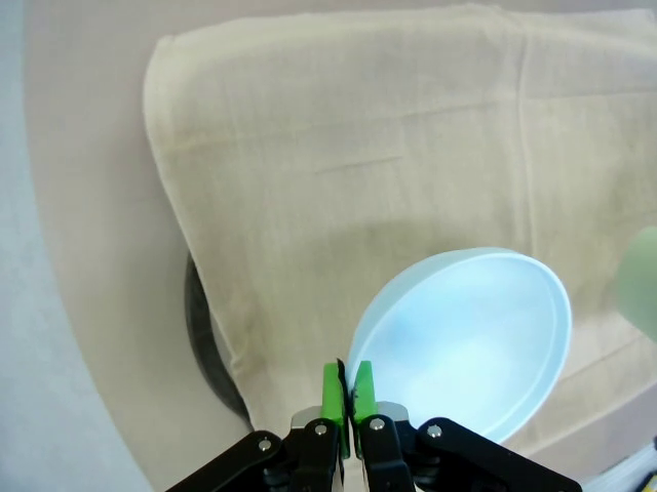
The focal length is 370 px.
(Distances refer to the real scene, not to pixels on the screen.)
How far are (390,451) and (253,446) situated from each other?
3.8cm

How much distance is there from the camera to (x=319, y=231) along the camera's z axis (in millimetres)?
194

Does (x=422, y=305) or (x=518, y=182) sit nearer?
(x=422, y=305)

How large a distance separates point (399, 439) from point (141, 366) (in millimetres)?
165

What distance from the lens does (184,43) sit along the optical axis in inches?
6.33

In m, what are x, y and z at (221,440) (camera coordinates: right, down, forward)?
(-0.068, 0.124, 0.221)

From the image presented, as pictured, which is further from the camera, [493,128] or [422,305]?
[493,128]

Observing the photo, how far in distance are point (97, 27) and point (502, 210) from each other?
0.26 m

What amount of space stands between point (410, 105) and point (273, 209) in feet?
0.31

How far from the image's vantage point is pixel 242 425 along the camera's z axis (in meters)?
0.22

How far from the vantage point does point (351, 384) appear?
0.408 feet

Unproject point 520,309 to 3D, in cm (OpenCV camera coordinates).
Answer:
(9.0, 2.5, 15.2)

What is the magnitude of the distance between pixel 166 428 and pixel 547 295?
0.770 ft

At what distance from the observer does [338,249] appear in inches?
7.79

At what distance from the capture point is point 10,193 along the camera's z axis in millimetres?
159

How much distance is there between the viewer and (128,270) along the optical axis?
0.18 m

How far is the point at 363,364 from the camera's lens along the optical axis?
0.13 m

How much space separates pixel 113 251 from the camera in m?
0.18

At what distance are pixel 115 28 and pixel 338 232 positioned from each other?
16.9cm

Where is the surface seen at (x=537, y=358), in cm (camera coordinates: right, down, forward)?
(10.9, 5.3, 16.3)
